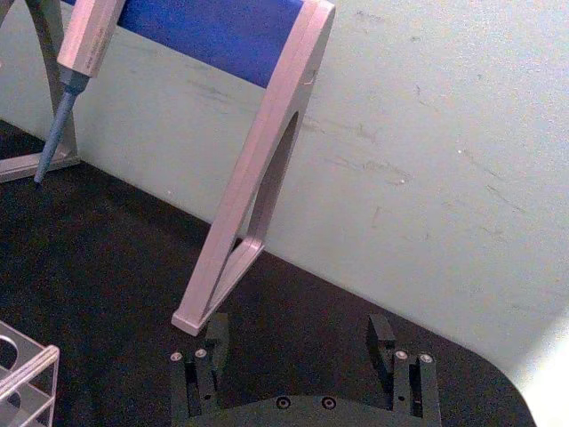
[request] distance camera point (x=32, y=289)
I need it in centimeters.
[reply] I'd estimate 28.1 centimeters.
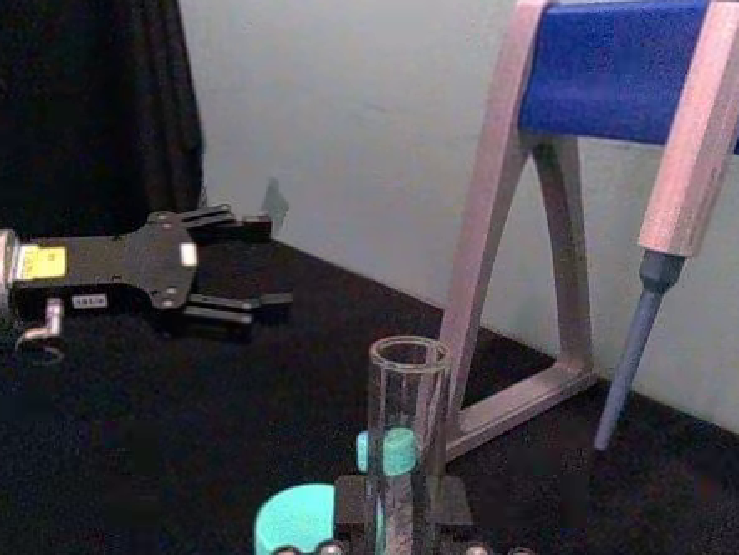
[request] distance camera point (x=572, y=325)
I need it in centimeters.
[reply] I'd estimate 48.0 centimeters.
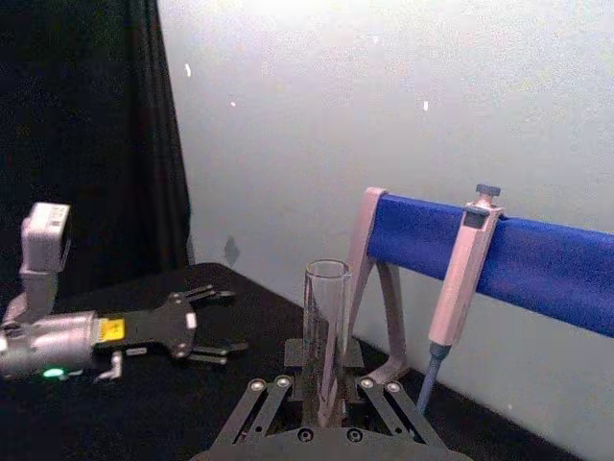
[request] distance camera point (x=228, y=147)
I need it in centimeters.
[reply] I'd estimate 81.2 centimeters.
